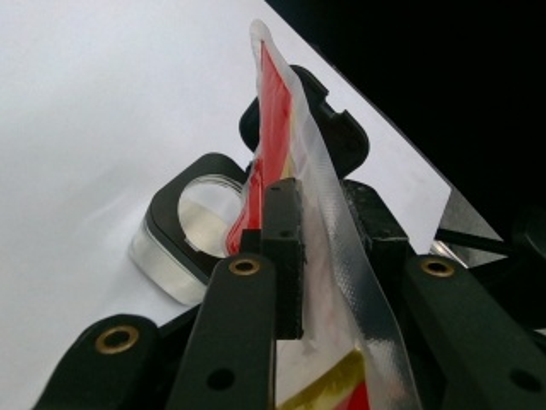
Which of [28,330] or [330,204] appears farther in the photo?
[28,330]

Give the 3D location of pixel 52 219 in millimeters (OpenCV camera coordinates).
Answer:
(-156, 10, 263)

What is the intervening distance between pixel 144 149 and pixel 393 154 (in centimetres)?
31.1

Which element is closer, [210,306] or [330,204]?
[210,306]

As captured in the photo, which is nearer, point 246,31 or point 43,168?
point 43,168

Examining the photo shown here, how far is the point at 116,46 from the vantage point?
34.3 centimetres

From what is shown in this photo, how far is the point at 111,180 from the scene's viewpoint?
0.966 ft

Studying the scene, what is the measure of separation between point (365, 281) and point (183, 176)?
175 mm

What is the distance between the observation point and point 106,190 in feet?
0.95

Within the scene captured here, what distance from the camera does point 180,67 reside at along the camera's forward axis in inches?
14.54

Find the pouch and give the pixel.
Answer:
[277,110]

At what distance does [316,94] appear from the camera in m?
0.21

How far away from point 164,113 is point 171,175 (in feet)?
0.20

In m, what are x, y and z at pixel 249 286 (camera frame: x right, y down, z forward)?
(-0.004, 0.015, 0.070)

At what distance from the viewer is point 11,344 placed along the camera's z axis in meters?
0.23

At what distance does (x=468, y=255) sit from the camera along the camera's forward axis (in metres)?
1.53

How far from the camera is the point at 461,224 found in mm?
1556
